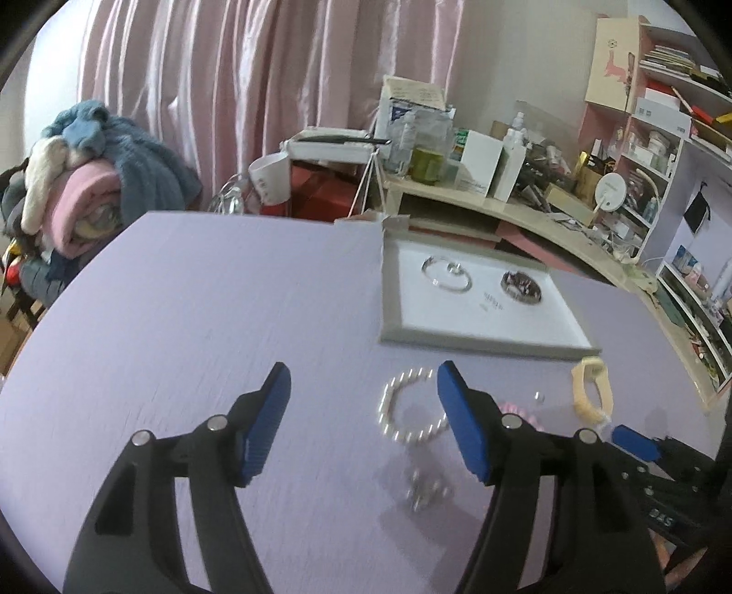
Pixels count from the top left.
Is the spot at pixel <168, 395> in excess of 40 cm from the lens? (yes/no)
No
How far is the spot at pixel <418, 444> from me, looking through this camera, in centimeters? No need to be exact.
The spot at pixel <418, 444> sits about 19 cm away.
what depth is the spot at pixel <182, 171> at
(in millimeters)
Somewhere near 823 mm.
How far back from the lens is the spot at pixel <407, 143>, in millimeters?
I'd estimate 641 mm.
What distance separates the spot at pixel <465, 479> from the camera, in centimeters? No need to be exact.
It's about 17 cm away.
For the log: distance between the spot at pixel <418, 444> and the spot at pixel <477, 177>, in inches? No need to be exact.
My estimate is 30 in.
